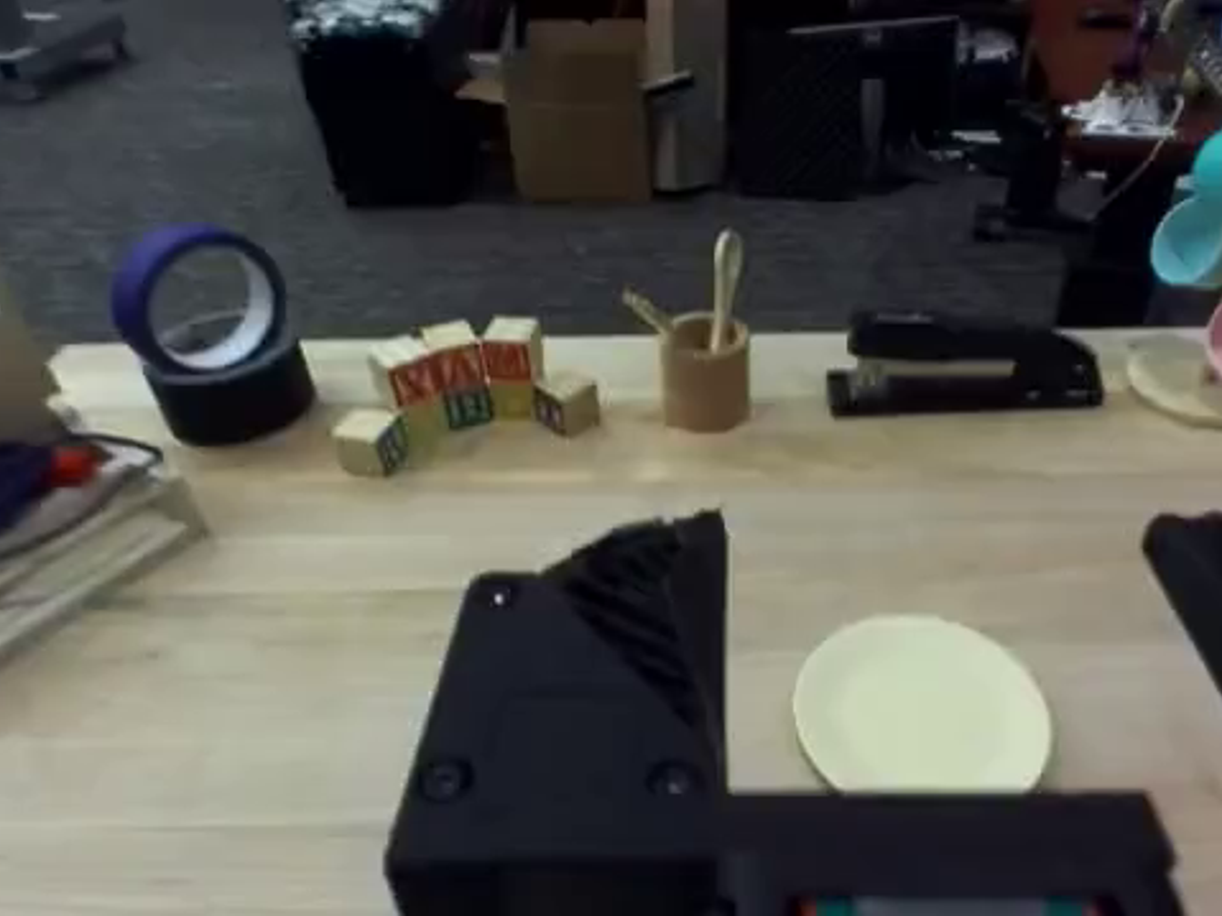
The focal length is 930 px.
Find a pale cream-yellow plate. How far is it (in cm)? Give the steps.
Location: (919, 708)
Opposite edges: (794, 702), (1044, 702)
Size in pixels = 1044 - 794 = 250 px
Physical size ≈ 11.5 cm
Depth = focal length * physical size / size in pixels = 930 * 11.5 / 250 = 42.8 cm
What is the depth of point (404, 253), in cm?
296.4
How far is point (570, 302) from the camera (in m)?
2.673
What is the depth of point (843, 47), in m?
2.959
